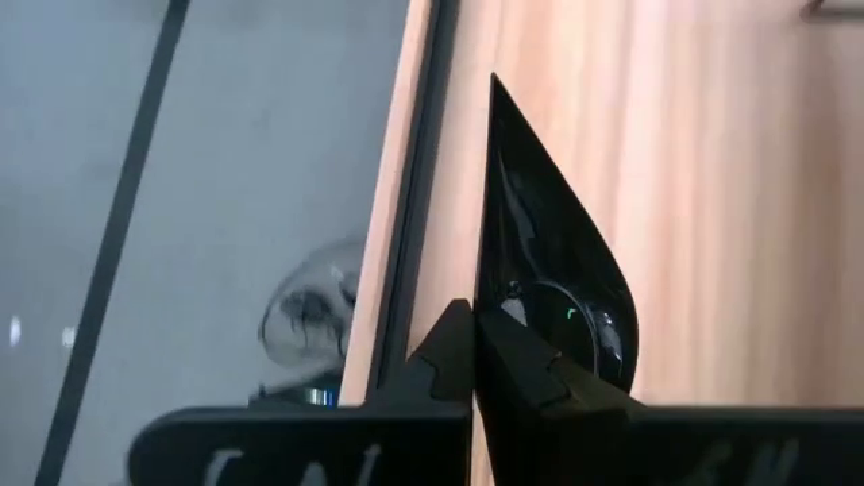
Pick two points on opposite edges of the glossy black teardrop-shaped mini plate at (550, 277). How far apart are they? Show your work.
Physical span ≈ 3.3 cm
Edges: (478, 284), (588, 215)
Span in pixels = √((588 − 478)² + (284 − 215)²) = 130 px
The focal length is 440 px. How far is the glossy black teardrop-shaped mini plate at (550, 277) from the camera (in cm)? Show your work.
Depth = focal length × physical span ÷ span in pixels = 440 × 3.3 ÷ 130 = 11.2 cm
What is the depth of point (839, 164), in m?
0.290
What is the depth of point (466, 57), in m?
0.331
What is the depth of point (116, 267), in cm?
124.6
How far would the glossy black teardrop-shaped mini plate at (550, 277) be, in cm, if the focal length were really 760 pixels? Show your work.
Depth = focal length × physical span ÷ span in pixels = 760 × 3.3 ÷ 130 = 19.3 cm
